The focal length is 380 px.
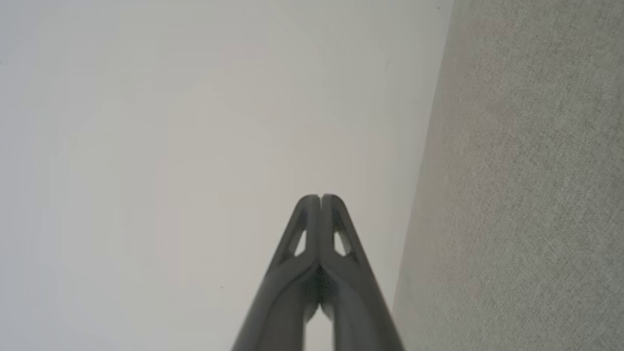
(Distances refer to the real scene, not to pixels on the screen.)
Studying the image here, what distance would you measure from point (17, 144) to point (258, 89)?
362 millimetres

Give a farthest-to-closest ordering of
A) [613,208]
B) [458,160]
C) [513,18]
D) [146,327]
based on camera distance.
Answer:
[146,327]
[458,160]
[513,18]
[613,208]

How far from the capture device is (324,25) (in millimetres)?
508

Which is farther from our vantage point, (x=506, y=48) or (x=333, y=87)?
(x=333, y=87)

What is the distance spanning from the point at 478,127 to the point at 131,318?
0.674 meters

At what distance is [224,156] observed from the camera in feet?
1.911

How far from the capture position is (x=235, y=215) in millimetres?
629

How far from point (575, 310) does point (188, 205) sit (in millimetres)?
538

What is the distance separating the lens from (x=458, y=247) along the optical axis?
0.306 metres

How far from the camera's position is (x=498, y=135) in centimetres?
24.1

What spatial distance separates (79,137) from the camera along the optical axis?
55.6 cm

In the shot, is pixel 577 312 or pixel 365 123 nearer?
pixel 577 312

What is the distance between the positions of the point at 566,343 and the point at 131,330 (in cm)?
71.1

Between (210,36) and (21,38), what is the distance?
0.837 ft

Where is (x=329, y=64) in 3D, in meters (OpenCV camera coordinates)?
(0.025, -0.157, 0.530)

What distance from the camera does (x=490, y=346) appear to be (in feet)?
0.856

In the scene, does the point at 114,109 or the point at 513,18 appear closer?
the point at 513,18

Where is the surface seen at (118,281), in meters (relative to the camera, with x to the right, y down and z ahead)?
(-0.326, 0.178, 0.665)

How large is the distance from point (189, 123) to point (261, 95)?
113 mm

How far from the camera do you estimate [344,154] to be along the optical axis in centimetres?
59.0

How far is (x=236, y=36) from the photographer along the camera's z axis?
0.509 meters

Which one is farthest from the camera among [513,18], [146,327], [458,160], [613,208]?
[146,327]

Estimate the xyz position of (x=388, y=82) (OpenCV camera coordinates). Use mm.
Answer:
(110, -134, 545)
